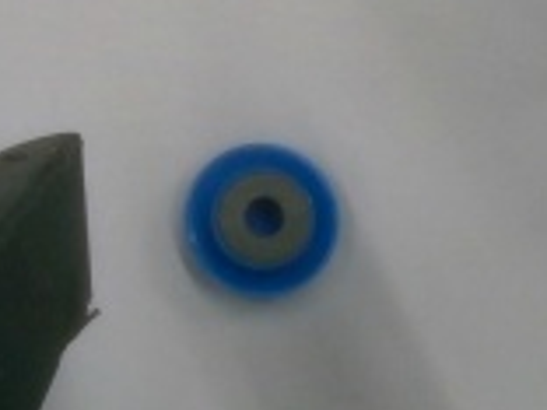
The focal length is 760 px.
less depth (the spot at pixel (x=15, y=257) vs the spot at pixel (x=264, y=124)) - The spot at pixel (x=15, y=257).
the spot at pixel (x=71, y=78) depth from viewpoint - 6.0 in.
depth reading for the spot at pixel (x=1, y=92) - 5.9 in.
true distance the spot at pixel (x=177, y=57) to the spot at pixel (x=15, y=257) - 3.5 in.
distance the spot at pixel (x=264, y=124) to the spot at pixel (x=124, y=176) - 1.2 in.
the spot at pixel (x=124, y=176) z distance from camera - 5.9 in.
